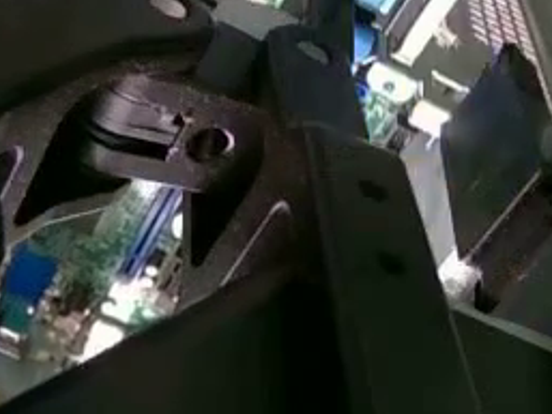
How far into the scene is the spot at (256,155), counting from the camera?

The camera is 113 mm from the spot at (256,155).

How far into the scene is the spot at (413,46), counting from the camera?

The camera is 202 mm from the spot at (413,46).

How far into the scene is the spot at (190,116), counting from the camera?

The camera is 107 mm from the spot at (190,116).

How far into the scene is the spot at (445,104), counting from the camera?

The camera is 210 mm from the spot at (445,104).

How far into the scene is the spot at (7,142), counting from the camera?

The camera is 86 mm from the spot at (7,142).

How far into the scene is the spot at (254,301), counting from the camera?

The camera is 82 mm from the spot at (254,301).

